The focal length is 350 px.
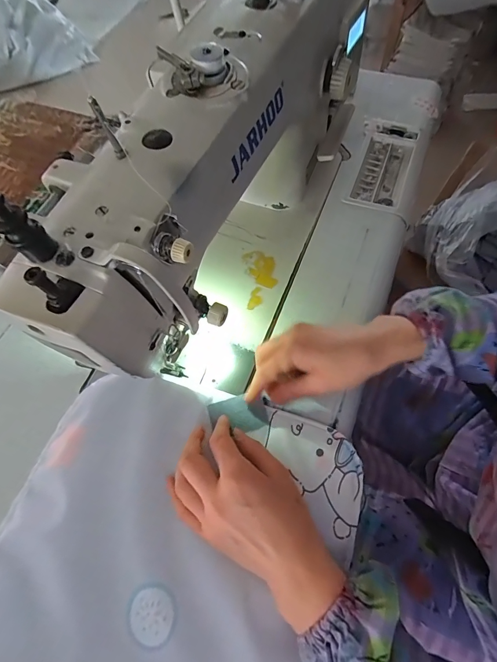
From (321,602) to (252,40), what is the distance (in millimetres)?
457

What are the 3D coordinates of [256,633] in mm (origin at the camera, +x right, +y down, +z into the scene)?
(9, 253, 302)

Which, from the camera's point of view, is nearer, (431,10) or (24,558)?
(24,558)

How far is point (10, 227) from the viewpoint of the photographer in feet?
0.63

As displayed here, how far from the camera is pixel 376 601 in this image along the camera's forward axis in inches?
10.65

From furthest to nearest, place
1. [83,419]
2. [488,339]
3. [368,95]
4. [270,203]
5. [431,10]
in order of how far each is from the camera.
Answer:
[431,10] → [368,95] → [270,203] → [83,419] → [488,339]

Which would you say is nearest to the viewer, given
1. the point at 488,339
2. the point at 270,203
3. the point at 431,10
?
the point at 488,339

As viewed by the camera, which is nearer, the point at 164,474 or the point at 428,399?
the point at 164,474

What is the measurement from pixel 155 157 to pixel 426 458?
0.54m

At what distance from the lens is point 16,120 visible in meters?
0.63

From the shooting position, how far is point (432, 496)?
480 mm

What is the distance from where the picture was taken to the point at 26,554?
0.34 m

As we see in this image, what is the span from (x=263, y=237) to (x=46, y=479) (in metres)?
0.37

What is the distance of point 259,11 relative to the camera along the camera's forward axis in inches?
11.85

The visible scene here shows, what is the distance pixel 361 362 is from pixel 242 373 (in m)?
0.14

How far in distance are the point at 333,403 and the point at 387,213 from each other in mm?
282

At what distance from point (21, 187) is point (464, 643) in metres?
0.86

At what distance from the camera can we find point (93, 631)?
31.1 centimetres

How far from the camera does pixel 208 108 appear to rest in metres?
0.26

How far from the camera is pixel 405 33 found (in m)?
1.25

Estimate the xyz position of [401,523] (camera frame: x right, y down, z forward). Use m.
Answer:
(0.202, 0.253, 0.450)

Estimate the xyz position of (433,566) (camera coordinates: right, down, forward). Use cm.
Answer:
(22.7, 28.6, 41.6)

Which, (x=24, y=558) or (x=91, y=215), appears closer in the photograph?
(x=91, y=215)
